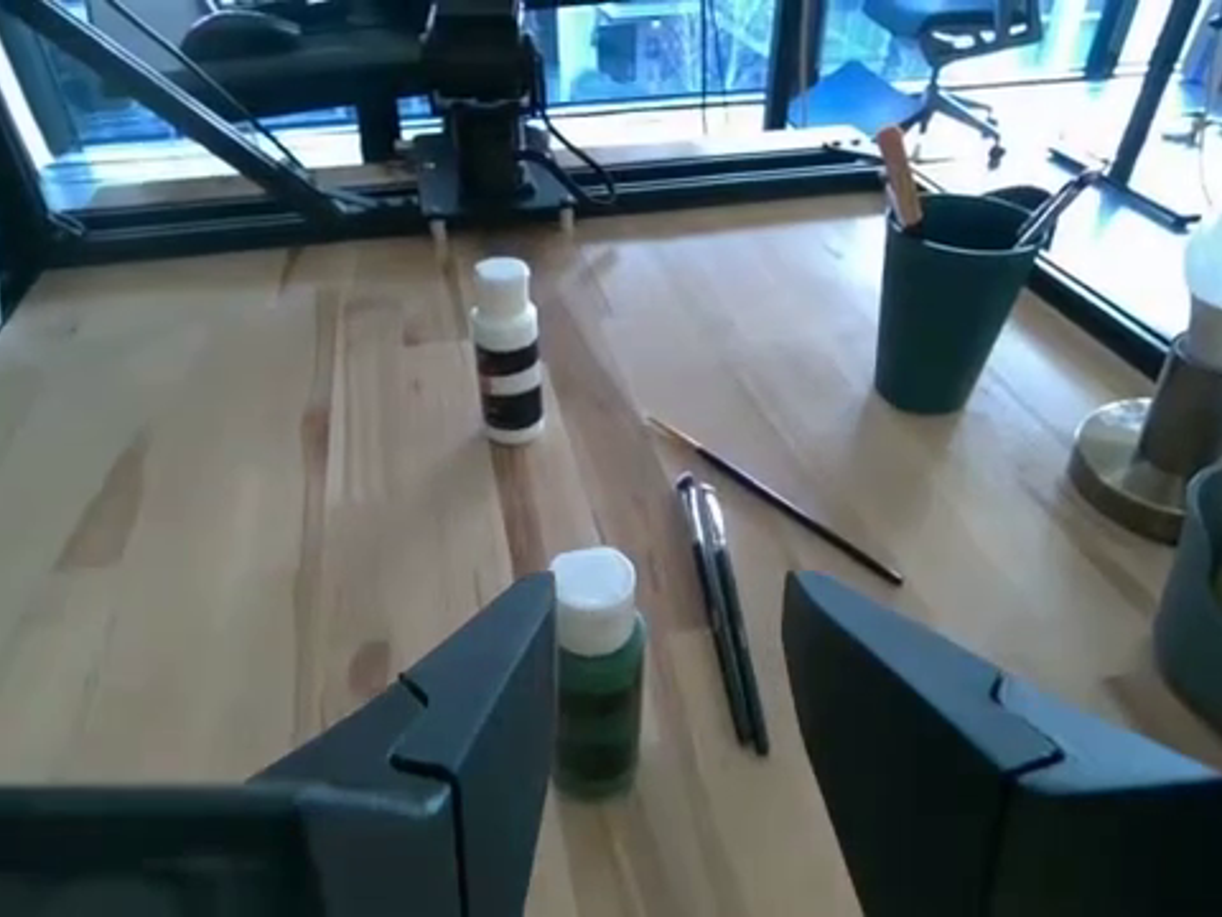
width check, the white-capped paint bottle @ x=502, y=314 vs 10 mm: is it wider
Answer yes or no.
yes

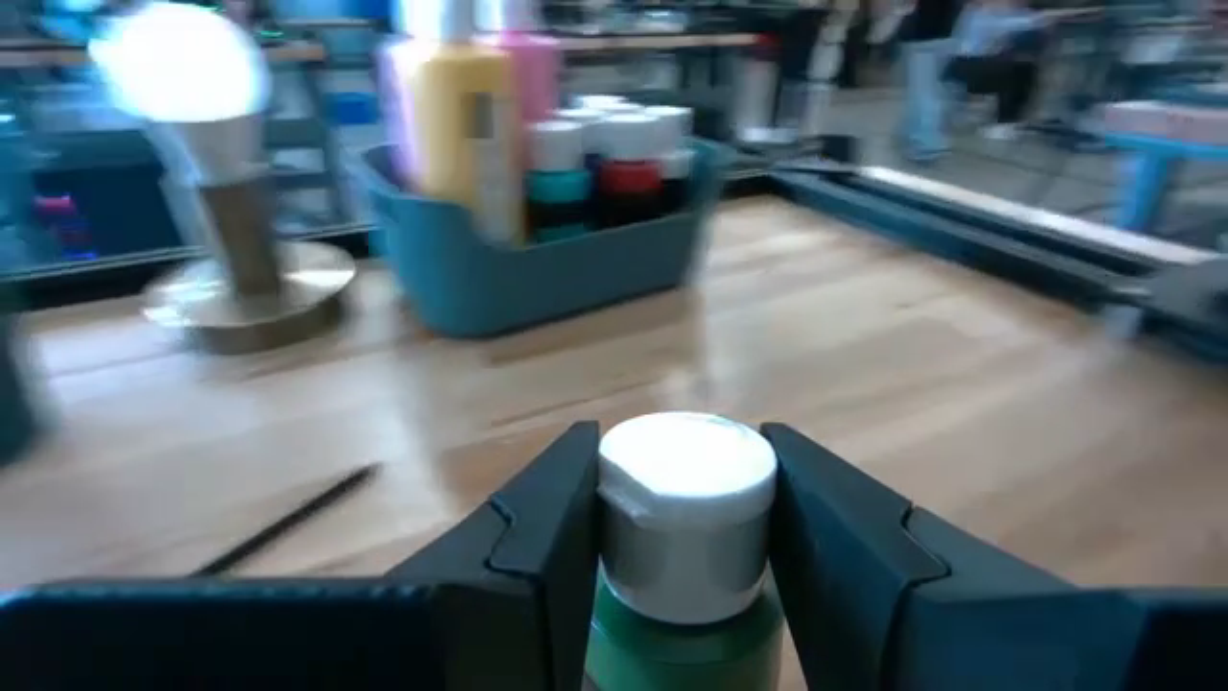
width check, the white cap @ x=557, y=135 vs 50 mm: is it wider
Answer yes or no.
no

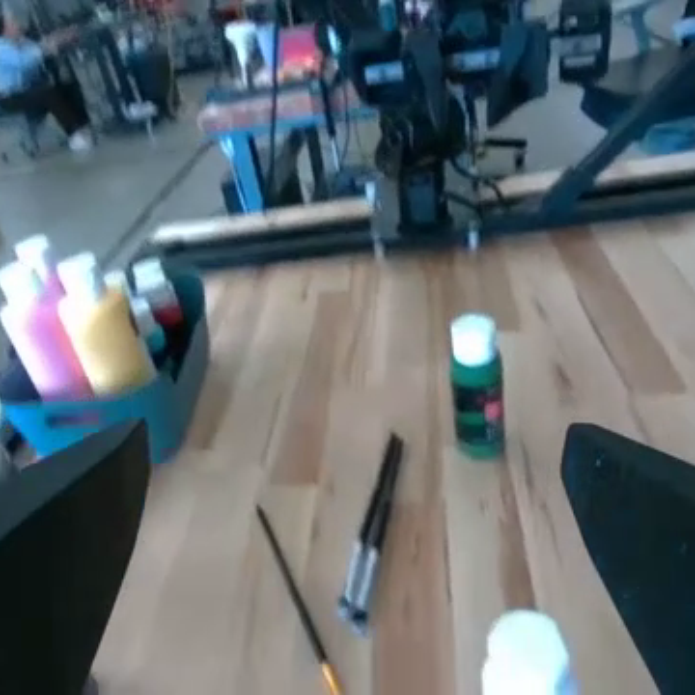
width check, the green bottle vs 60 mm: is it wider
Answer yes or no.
no

